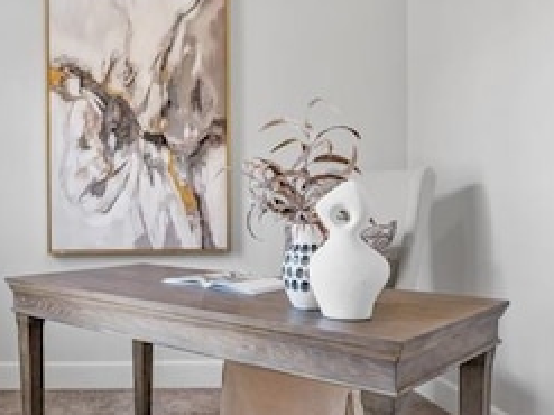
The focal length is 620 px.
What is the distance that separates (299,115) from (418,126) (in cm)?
61

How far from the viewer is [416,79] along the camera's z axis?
3.56 meters

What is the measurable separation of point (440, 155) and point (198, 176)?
120 centimetres

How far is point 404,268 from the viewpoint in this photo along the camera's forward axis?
2816 mm

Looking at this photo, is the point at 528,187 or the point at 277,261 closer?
the point at 528,187

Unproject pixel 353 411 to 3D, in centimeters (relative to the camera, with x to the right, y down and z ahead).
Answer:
(25, 74, 238)

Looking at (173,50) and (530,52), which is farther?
(173,50)

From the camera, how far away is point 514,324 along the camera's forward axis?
2801 millimetres

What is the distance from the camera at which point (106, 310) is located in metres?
1.94

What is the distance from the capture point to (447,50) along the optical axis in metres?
3.27

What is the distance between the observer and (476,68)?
305cm

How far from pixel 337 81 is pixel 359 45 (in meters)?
0.23

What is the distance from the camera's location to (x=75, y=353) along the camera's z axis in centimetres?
322

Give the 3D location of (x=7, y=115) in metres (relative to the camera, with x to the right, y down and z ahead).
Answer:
(-1.43, -0.49, 3.09)

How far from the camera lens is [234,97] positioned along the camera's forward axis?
3398mm

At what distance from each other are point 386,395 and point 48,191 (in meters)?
2.26

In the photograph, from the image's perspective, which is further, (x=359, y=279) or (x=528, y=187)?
(x=528, y=187)

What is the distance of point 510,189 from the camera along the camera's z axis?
9.26 ft

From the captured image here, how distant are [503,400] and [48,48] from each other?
2.67 meters

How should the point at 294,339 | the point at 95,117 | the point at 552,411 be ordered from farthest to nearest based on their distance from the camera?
the point at 95,117 > the point at 552,411 > the point at 294,339

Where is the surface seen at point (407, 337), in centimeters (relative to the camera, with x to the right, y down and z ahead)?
(27, 28, 147)

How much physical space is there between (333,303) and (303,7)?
7.52 feet

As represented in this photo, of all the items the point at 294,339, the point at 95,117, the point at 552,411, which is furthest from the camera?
the point at 95,117
